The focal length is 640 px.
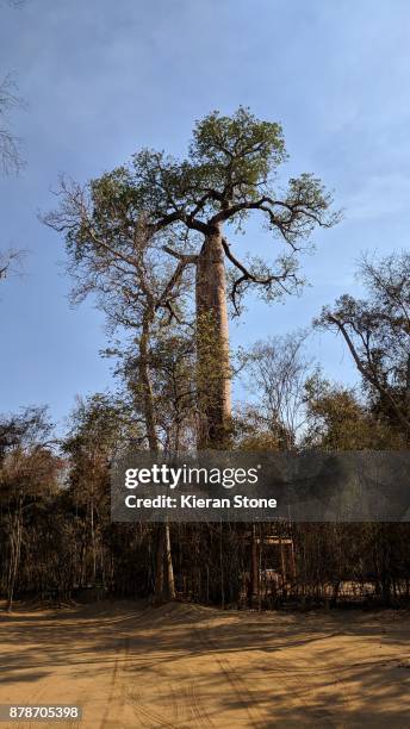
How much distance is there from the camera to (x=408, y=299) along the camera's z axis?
11.2m

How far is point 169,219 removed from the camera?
14.6 metres

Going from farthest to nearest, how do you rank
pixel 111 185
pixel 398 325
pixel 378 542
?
pixel 111 185 → pixel 398 325 → pixel 378 542

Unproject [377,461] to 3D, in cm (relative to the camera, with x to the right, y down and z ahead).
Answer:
(260, 147, 963)

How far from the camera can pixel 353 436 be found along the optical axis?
1006 cm

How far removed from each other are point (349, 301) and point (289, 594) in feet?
17.3

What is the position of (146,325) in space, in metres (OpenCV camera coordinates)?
(-0.98, -0.64, 10.58)

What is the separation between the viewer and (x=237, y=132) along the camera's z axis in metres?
15.1

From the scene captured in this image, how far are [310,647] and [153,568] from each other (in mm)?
4475

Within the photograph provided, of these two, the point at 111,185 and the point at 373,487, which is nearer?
the point at 373,487

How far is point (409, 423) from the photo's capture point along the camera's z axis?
10406 mm

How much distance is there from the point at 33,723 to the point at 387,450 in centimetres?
690

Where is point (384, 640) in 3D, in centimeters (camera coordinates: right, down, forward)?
(191, 294, 680)

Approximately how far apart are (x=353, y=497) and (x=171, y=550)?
3.11m

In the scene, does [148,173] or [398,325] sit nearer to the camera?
[398,325]

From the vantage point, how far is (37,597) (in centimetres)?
1253

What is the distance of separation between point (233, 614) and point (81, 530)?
14.7 ft

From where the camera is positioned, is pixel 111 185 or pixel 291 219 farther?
pixel 291 219

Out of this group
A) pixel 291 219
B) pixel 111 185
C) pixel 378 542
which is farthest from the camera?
pixel 291 219

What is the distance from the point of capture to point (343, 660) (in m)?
5.85

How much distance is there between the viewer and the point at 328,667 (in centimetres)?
559

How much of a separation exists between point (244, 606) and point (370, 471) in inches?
109

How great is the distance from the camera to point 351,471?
967 centimetres
